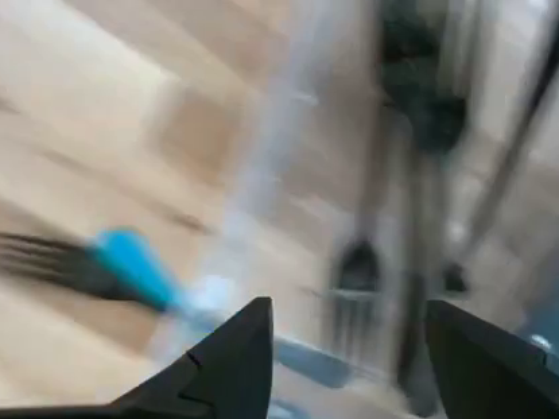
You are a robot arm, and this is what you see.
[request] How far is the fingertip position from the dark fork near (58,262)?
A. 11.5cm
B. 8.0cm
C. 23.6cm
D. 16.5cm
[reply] D
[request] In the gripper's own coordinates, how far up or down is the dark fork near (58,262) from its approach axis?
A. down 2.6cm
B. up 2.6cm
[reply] A
